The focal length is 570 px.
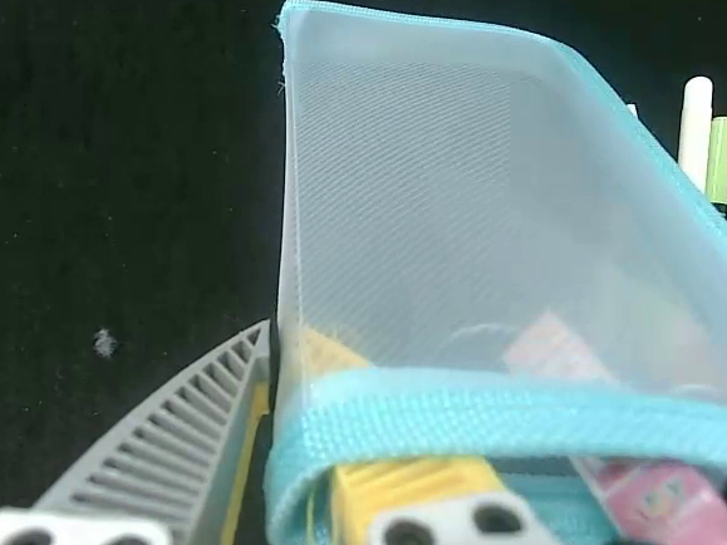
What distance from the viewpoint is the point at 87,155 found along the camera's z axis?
0.797 ft

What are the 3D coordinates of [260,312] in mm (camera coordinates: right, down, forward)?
(-45, 17, 250)

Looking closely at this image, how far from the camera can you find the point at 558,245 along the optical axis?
0.721 ft

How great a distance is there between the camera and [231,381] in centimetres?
11.3

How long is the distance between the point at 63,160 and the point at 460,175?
170 millimetres

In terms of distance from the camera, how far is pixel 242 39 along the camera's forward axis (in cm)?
25.2

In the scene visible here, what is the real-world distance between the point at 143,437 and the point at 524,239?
16.4 cm

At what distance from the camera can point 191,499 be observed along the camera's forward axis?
0.269 ft

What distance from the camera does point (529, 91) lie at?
0.252 m

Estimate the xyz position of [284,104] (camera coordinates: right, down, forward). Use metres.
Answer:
(-0.035, -0.075, 0.252)

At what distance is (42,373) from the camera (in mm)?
239

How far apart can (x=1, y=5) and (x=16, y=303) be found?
0.130m

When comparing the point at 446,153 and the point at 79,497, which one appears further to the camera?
the point at 446,153

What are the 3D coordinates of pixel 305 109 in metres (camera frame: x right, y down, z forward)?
(-0.024, -0.068, 0.236)

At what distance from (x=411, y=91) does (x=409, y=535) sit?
20.4 centimetres

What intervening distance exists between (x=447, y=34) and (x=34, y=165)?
0.621 ft

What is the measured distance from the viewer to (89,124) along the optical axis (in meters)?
0.243

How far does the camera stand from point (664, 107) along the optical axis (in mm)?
277

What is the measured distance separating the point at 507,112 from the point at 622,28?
0.269 ft
